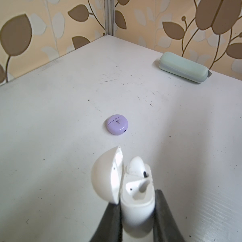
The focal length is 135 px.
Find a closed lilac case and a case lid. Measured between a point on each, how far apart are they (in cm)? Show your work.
Closed lilac case: pixel (117, 125), depth ~ 30.3 cm
Case lid: pixel (105, 176), depth ~ 8.2 cm
Offset in the image plane ~ 3.4 cm
Depth offset = 30.3 - 8.2 = 22.1 cm
Distance = sqrt(offset in the image plane**2 + depth offset**2) = sqrt(3.4**2 + 22.1**2) = 22.4 cm
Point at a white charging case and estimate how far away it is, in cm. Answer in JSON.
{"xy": [136, 206], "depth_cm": 7.1}
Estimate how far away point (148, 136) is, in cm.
32.0
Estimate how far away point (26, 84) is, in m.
0.382
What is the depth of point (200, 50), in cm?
60.9
